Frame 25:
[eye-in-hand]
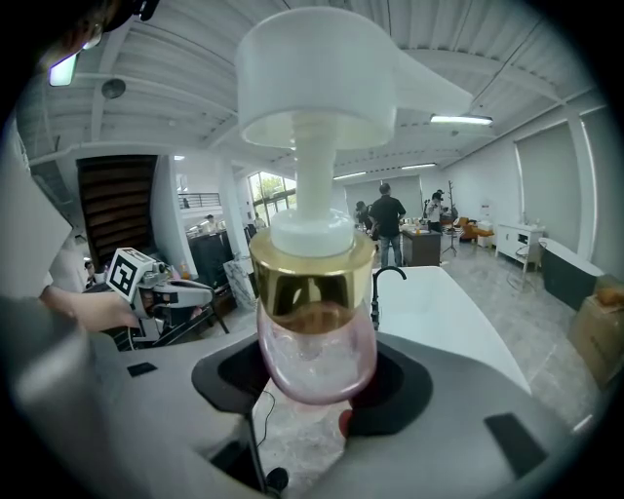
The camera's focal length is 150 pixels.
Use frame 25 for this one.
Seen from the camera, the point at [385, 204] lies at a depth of 8 feet.
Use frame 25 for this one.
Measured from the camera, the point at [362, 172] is 16 feet away.
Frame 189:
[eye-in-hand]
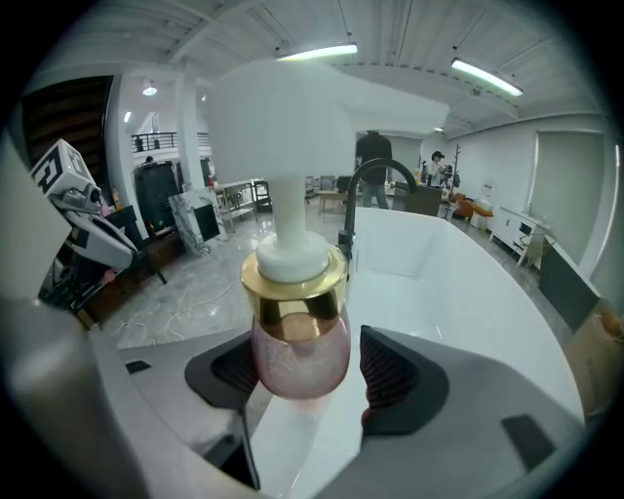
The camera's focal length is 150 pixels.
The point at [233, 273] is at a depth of 5 feet.
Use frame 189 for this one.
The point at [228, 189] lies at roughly 7 feet from the camera.
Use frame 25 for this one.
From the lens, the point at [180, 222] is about 6 feet away.
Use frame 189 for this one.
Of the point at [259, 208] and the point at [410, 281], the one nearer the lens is the point at [410, 281].
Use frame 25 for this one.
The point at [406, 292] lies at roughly 5 feet from the camera.
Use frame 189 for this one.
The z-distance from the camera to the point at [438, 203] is 5 feet.
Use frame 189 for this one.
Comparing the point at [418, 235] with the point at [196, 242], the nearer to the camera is the point at [418, 235].
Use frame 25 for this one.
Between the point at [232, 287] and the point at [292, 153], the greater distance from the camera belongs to the point at [292, 153].
